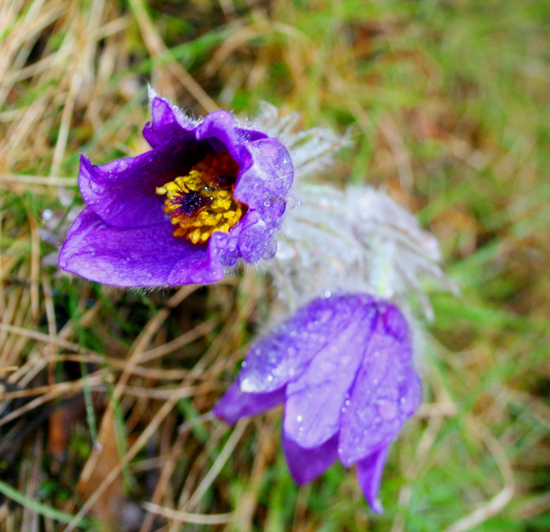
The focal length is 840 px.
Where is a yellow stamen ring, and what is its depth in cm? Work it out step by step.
Location: (204, 199)
Endpoints: (181, 235), (229, 156)
Apparent size = sqrt((229 - 181)**2 + (235 - 156)**2) = 92 px
Real size ~ 1.8 cm
Depth = focal length * real size / apparent size = 840 * 1.8 / 92 = 16.4 cm
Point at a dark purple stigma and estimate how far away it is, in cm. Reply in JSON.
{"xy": [190, 204], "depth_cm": 16.2}
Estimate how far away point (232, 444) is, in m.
0.207
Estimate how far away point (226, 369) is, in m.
0.211
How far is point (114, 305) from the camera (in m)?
0.202
